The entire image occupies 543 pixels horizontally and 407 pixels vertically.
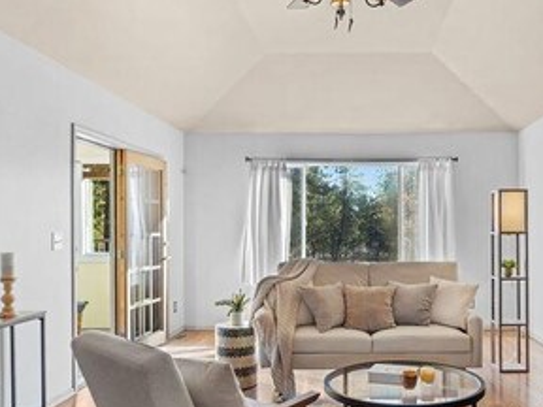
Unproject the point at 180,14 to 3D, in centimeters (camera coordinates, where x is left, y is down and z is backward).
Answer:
(63, -135, -474)

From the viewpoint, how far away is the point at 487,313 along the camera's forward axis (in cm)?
724

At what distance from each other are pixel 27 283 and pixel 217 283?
356cm

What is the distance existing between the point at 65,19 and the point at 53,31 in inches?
5.3

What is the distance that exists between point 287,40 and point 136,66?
1.40 m

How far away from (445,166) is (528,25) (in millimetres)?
3082

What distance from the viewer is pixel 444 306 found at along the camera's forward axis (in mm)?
4756

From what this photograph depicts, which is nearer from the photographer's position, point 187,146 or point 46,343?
point 46,343

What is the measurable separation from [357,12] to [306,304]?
238 centimetres

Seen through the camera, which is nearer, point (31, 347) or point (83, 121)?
point (31, 347)

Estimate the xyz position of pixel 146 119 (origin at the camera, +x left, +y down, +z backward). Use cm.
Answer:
(121, -82, -655)

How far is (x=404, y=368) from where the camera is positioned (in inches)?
142

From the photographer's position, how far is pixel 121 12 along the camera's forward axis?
439 centimetres

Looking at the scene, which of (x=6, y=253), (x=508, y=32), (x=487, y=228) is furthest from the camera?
(x=487, y=228)

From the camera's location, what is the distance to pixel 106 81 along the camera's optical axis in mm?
5395

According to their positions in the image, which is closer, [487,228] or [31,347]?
[31,347]

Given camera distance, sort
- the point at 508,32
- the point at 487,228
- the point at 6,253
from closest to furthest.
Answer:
the point at 6,253 → the point at 508,32 → the point at 487,228

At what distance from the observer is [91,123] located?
207 inches

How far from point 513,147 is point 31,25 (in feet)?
17.8

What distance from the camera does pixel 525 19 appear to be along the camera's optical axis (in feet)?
14.3

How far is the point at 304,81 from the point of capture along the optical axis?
21.8 ft

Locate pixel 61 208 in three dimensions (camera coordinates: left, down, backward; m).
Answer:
(1.48, 0.05, -4.75)

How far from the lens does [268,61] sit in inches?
252
